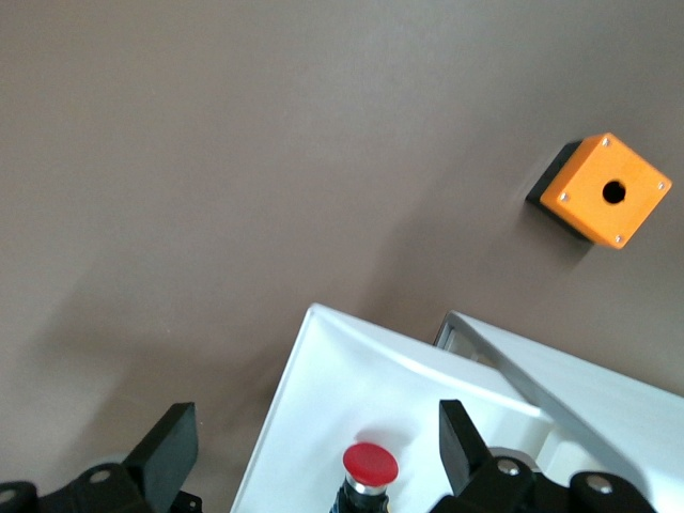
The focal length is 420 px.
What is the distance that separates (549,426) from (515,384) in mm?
44

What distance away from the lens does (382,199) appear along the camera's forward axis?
0.418m

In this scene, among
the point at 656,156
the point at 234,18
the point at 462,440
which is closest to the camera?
the point at 462,440

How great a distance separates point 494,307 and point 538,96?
0.216 m

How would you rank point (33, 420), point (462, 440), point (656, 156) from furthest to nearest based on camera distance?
point (33, 420)
point (656, 156)
point (462, 440)

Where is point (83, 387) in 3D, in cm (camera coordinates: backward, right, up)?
(-44.4, -28.2, -14.0)

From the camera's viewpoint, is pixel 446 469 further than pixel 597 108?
No

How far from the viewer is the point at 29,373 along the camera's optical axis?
44.1 cm

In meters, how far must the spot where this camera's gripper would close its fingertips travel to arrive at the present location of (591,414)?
0.158

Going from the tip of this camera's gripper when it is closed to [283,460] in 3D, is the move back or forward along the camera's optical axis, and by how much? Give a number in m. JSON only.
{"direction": "forward", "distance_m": 0.128}

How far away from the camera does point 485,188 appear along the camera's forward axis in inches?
16.46

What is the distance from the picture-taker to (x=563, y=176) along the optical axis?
0.373m

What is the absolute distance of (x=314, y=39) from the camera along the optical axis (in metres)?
0.393

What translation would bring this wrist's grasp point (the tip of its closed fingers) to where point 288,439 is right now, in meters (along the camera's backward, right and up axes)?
(-0.126, -0.029, -0.068)

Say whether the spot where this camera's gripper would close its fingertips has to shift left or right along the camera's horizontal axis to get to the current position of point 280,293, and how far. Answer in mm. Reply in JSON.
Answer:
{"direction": "left", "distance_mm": 56}

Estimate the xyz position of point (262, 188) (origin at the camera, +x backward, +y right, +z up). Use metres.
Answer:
(-0.414, -0.082, 0.070)

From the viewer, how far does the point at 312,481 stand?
0.297 meters

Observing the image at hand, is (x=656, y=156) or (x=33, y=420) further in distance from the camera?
(x=33, y=420)

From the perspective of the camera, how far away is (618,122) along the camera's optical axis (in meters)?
0.411

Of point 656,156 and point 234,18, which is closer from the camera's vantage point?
point 234,18

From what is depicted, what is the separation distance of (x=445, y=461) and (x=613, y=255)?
0.389m

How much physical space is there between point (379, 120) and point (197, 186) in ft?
0.634

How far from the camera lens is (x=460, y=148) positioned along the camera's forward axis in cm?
41.2

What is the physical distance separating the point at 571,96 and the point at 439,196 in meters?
0.161

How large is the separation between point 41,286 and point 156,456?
0.406 meters

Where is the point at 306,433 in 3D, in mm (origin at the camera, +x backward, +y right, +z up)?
(-290, -27, -123)

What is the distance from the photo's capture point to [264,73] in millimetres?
397
